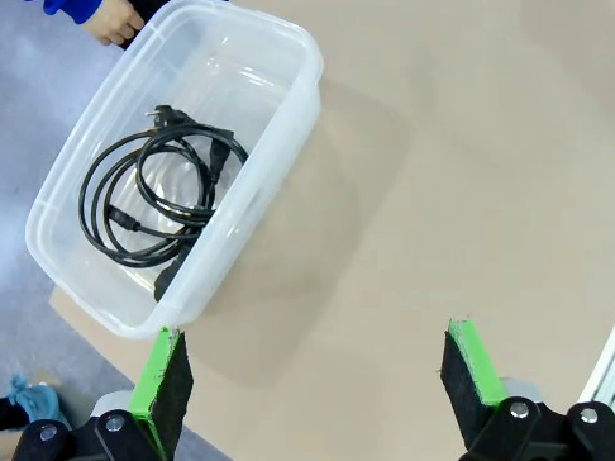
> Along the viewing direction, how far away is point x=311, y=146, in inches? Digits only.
19.7
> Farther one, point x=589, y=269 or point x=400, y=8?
point x=400, y=8
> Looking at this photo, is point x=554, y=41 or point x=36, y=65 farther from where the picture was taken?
point x=36, y=65
